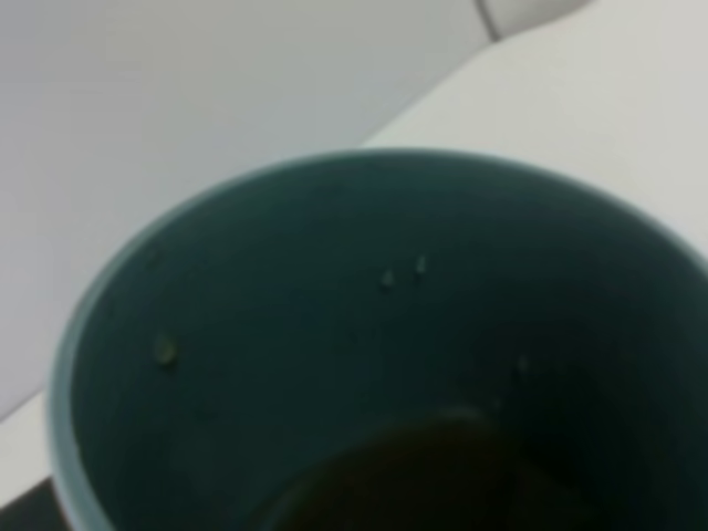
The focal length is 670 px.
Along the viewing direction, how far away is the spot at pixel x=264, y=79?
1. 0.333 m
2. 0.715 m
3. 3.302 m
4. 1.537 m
1. 0.333 m

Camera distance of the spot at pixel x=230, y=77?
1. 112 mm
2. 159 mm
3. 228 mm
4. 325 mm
4. 325 mm

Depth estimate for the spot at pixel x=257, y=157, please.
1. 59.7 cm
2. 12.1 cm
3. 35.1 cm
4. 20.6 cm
3. 35.1 cm

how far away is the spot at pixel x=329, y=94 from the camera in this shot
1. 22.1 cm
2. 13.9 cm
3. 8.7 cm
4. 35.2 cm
4. 35.2 cm

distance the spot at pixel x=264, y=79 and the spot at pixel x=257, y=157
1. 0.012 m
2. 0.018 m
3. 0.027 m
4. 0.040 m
4. 0.040 m

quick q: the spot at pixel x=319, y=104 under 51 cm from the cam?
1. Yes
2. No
1. Yes

